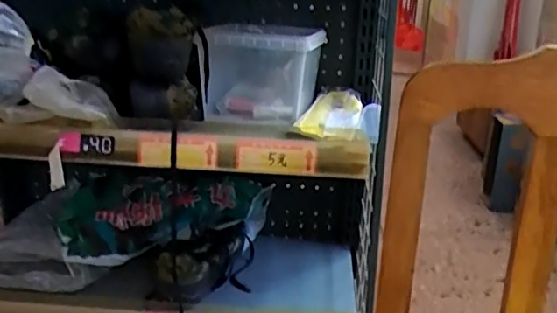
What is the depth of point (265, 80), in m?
0.80
